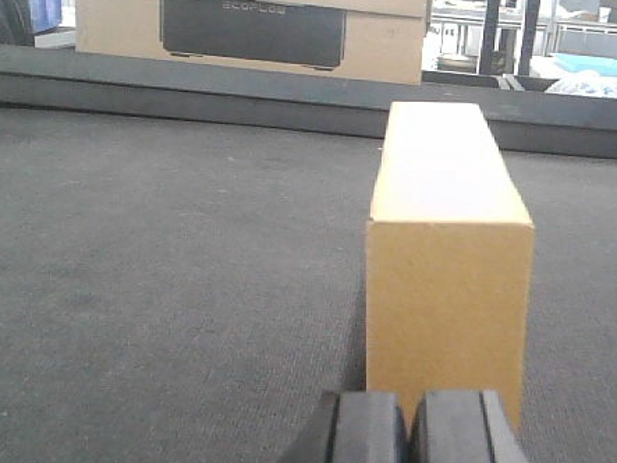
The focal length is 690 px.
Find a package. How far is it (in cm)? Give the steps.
Pixel: (450, 225)
Opposite edges: (367, 260), (531, 265)
Apparent size = sqrt((531 - 367)^2 + (265 - 260)^2) = 164 px
True size ≈ 5.3 cm
Distance = focal length * true size / apparent size = 690 * 5.3 / 164 = 22.3 cm
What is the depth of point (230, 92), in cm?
94.8
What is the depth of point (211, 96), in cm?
95.4
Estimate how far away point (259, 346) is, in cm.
42.9
